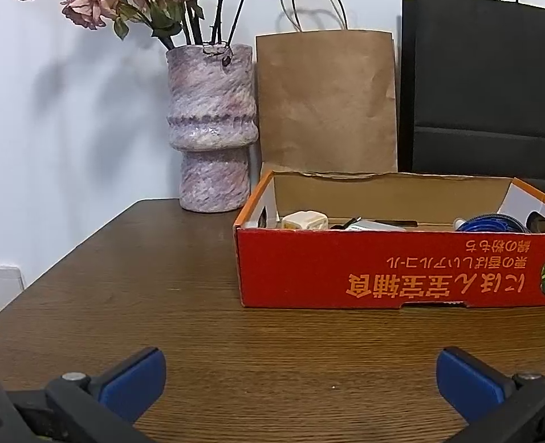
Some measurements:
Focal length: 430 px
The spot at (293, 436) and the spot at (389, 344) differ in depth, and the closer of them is the spot at (293, 436).
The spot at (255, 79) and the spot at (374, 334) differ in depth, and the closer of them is the spot at (374, 334).
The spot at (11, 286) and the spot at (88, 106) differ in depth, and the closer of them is the spot at (88, 106).
